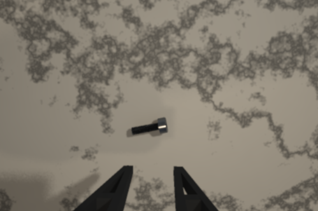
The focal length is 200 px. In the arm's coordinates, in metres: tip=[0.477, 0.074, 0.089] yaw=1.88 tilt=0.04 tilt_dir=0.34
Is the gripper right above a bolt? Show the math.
Bolt: at (151, 127)
Spot straight below the gripper: (157, 132)
Offset right in the image ≈ -0.003 m
Offset up in the image ≈ 0.006 m
Image right, in the arm's axes = (cos(yaw), sin(yaw)) = (cos(1.88), sin(1.88)) = (-0.304, 0.953)
Image up, in the arm's axes = (-sin(yaw), cos(yaw)) = (-0.953, -0.304)
Move = offset right × image right + offset up × image up = -0.003 × (-0.304, 0.953) + 0.006 × (-0.953, -0.304) = (-0.005, -0.005) m
Goal = tip + move = (0.477, 0.074) + (-0.005, -0.005) = (0.472, 0.069) m
Distance to move = √((-0.005)² + (-0.005)²) = 0.007 m
Lined up (within 0.02 m)? 0.007 < 0.02, so yes
